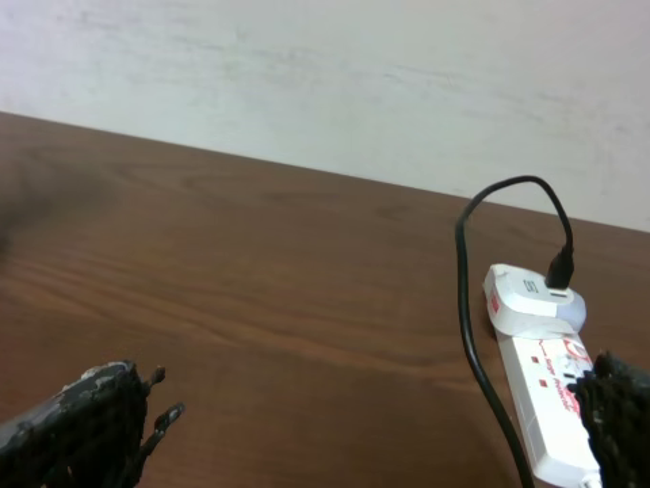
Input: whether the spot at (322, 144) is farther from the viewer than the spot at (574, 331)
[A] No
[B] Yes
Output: [B]
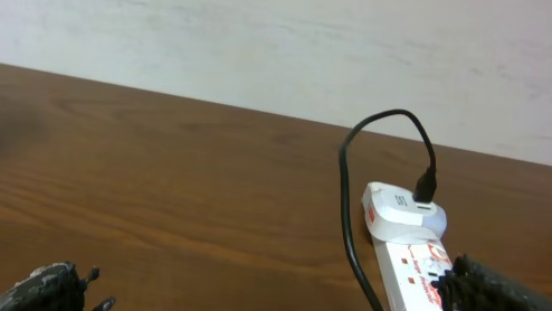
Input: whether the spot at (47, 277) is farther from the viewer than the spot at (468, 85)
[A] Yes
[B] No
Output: [B]
